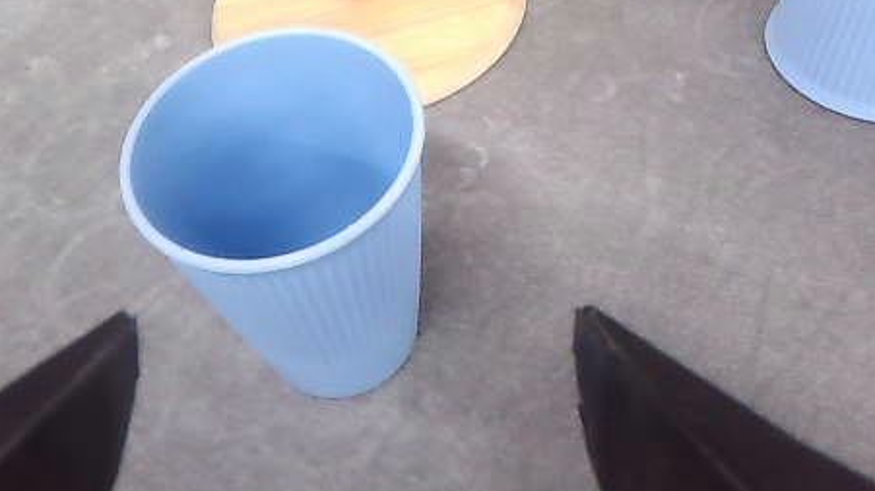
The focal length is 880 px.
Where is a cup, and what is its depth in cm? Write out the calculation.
Location: (272, 156)
Edge pixels: (266, 358), (275, 32)
Size in pixels = sqrt((275 - 266)^2 + (358 - 32)^2) = 326 px
Physical size: about 9.9 cm
Depth = focal length * physical size / size in pixels = 880 * 9.9 / 326 = 26.7 cm
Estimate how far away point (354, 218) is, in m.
0.309
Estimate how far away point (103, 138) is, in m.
0.396
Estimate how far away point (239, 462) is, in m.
0.290
